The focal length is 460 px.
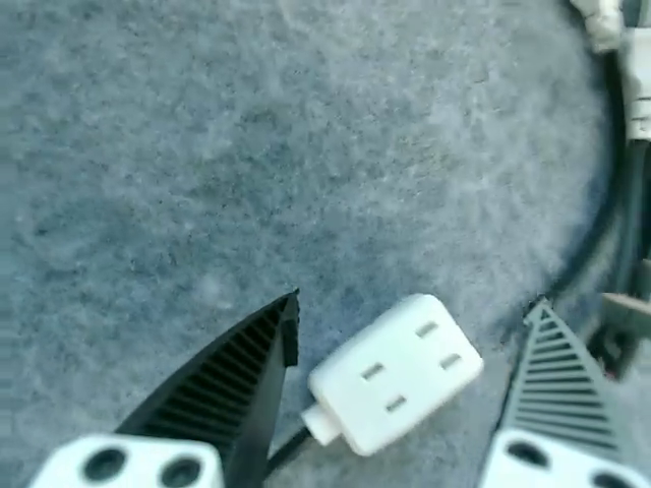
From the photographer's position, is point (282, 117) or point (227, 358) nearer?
point (227, 358)

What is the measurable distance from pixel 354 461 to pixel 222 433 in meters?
0.09

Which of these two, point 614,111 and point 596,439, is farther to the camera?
point 614,111

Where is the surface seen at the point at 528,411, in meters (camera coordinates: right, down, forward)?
(0.037, 0.030, 0.085)

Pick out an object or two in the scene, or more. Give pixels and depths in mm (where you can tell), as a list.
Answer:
- grey tabletop (255, 133): 207 mm
- white outlet socket (396, 373)

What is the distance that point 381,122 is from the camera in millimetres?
191

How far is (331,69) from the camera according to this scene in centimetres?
20.3

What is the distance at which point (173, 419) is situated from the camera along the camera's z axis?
0.283 ft

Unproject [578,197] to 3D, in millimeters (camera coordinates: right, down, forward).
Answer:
(90, -17, 164)

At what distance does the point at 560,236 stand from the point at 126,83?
0.21 m

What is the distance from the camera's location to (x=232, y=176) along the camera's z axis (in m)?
0.21

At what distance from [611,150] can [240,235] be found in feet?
0.48

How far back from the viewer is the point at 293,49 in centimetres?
21.0

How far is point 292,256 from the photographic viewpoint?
19.0 cm

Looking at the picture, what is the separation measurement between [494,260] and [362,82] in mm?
93

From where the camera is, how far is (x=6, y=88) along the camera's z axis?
0.26 meters

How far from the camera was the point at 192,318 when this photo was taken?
0.20 meters

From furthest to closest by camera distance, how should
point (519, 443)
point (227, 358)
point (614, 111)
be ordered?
1. point (614, 111)
2. point (227, 358)
3. point (519, 443)
